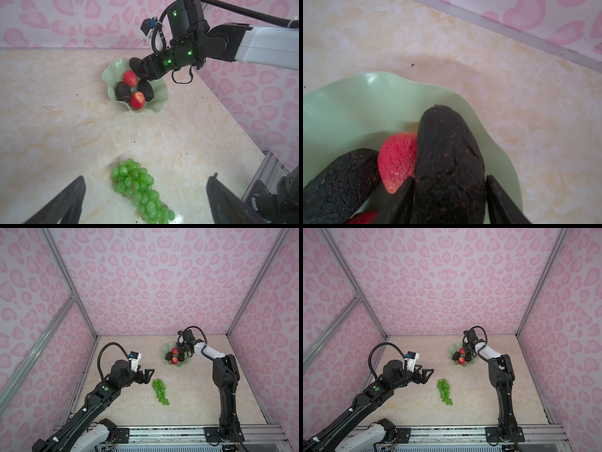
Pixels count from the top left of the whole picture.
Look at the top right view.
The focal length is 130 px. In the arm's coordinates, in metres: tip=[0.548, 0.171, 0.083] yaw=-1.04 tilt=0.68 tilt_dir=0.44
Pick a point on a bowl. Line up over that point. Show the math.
Bowl: pixel (347, 98)
Where the gripper would land: (447, 182)
Gap right in the picture ≈ -0.086 m
Gap up in the picture ≈ 0.061 m
Picture right, in the arm's axes = (cos(yaw), sin(yaw)) = (cos(-1.04), sin(-1.04)) = (0.506, -0.862)
Picture up, in the arm's axes = (-sin(yaw), cos(yaw)) = (0.862, 0.506)
Move = gap right × picture right + gap up × picture up = -0.086 × (0.506, -0.862) + 0.061 × (0.862, 0.506) = (0.009, 0.105) m
Target = tip + move = (0.548, 0.171) + (0.009, 0.105) = (0.557, 0.276) m
Distance to move = √(0.009² + 0.105²) = 0.105 m
Already lined up (within 0.02 m)? 0.105 ≥ 0.02, so no
